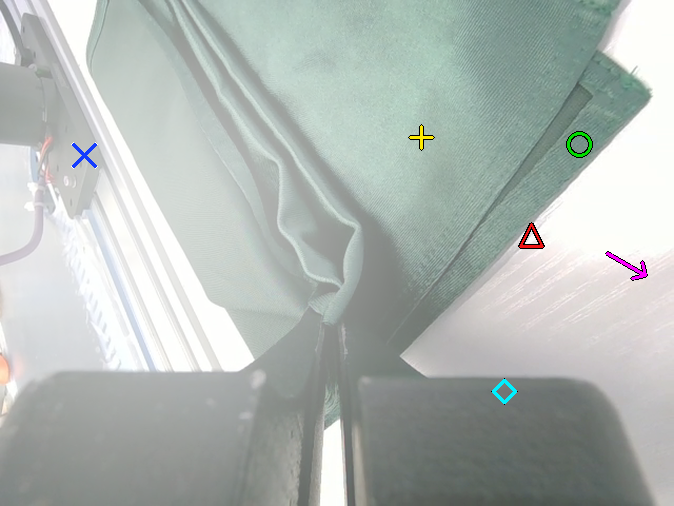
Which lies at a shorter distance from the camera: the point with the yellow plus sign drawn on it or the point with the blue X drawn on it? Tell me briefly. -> The point with the yellow plus sign drawn on it.
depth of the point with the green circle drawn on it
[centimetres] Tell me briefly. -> It's roughly 9.7 centimeters from the lens.
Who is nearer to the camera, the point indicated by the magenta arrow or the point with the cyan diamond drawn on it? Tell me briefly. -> The point with the cyan diamond drawn on it sits closer.
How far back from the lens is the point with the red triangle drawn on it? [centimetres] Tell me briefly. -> Its depth is about 10.7 centimeters.
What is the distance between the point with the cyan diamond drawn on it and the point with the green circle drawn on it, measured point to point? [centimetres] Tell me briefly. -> approx 8.7 centimeters
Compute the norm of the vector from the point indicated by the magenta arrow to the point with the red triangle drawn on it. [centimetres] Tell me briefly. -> approx 2.6 centimeters
